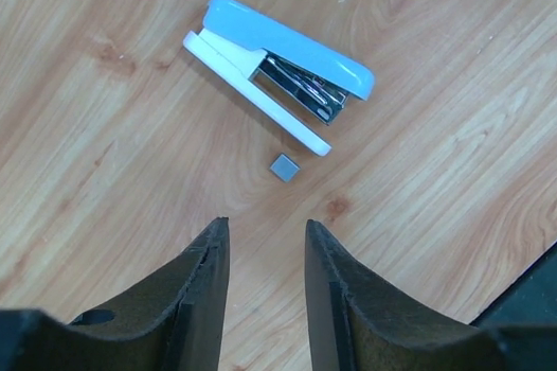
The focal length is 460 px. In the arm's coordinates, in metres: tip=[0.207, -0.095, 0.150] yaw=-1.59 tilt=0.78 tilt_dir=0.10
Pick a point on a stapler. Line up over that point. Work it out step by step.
Stapler: at (244, 43)
Spot straight below the gripper: (291, 178)
Error right in the image ≈ -0.026 m
Error up in the image ≈ 0.078 m
Image right, in the arm's axes = (cos(yaw), sin(yaw)) = (cos(-1.59), sin(-1.59)) = (-0.019, -1.000)
Image up, in the arm's axes = (-sin(yaw), cos(yaw)) = (1.000, -0.019)
Move = error right × image right + error up × image up = -0.026 × (-0.019, -1.000) + 0.078 × (1.000, -0.019) = (0.078, 0.025) m
Goal = tip + move = (0.207, -0.095) + (0.078, 0.025) = (0.285, -0.070) m
Distance to move = √(0.078² + 0.025²) = 0.082 m
Lined up before the move (within 0.02 m)? 0.082 ≥ 0.02, so no
